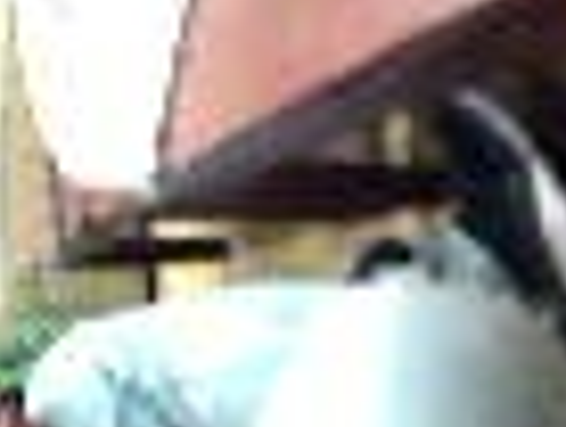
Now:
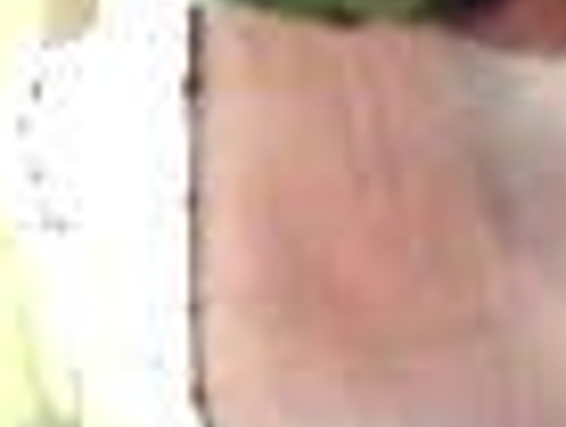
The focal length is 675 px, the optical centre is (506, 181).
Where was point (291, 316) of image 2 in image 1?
out of view
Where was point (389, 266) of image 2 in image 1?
out of view
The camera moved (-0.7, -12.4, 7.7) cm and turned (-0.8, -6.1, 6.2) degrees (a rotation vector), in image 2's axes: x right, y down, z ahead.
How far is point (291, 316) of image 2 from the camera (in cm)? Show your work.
Match in image 1: out of view, so can't triangulate
Depth by eye ≈ 21.7 cm
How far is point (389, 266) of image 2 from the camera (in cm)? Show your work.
Match in image 1: out of view, so can't triangulate
Depth by eye ≈ 17.6 cm
